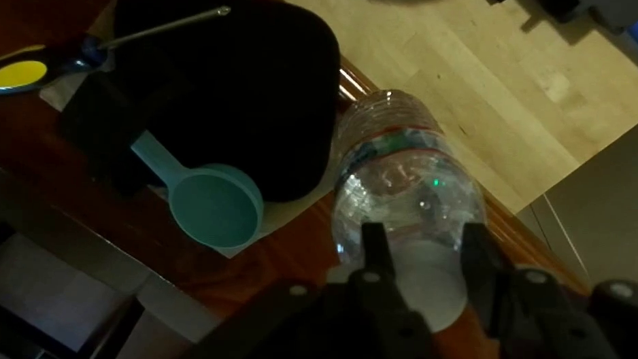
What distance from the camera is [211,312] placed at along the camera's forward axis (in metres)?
0.479

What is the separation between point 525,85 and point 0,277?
5.893 feet

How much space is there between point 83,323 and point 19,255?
322mm

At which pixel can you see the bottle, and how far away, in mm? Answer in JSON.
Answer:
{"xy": [398, 170], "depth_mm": 193}

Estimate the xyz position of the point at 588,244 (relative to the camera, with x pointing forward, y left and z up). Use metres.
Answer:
(0.989, -0.544, -0.131)

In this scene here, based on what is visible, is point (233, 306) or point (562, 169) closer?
point (233, 306)

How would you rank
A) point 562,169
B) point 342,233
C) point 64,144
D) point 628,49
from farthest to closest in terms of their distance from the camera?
point 562,169 → point 628,49 → point 64,144 → point 342,233

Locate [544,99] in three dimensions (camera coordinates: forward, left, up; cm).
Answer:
(51.4, -23.2, 8.2)

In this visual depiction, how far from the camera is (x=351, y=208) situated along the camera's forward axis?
193 mm

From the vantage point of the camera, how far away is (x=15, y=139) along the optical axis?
1.348ft

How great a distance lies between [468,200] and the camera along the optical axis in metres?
0.185

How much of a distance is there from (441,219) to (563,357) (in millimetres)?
90

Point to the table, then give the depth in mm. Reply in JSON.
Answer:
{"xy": [290, 259], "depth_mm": 446}

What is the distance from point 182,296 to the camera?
4.215ft

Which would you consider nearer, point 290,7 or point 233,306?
point 290,7

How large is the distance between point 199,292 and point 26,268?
1.487 meters

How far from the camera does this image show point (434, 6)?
1.592 ft

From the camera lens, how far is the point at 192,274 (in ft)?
1.504

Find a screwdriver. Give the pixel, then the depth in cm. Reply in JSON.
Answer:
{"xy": [37, 69], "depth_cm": 35.9}

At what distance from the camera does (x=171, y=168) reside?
362 millimetres
